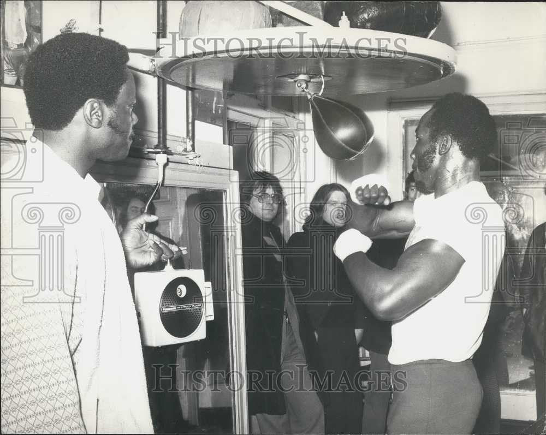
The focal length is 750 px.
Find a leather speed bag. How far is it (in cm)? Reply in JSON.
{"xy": [340, 127], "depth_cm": 232.2}
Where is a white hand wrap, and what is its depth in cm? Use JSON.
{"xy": [351, 243], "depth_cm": 245.5}
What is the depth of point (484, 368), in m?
2.90
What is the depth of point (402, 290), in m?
2.33
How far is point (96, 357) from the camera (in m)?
2.06
